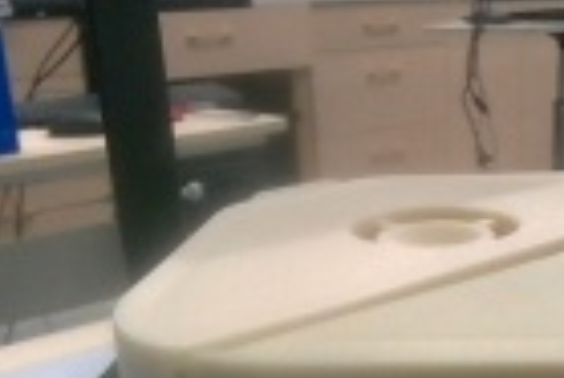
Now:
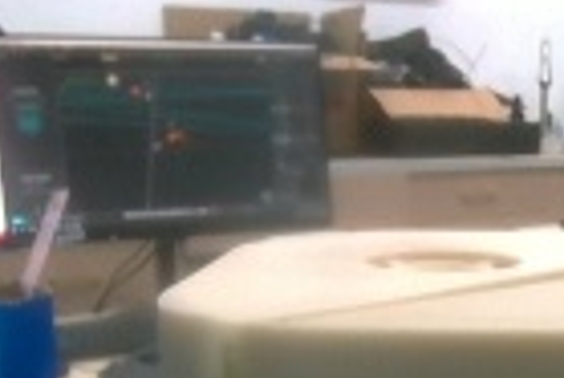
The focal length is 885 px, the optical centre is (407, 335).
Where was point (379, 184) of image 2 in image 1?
[283, 13]
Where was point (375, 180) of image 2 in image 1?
[278, 9]
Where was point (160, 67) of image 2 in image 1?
out of view
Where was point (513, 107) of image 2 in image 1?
out of view
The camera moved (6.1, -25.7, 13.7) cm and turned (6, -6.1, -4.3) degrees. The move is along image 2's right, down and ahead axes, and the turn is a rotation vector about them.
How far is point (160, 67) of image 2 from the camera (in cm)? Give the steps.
In image 1: out of view, so can't triangulate
Depth by eye ≈ 141.7 cm
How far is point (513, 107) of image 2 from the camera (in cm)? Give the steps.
In image 1: out of view, so can't triangulate
Depth by eye ≈ 300.0 cm
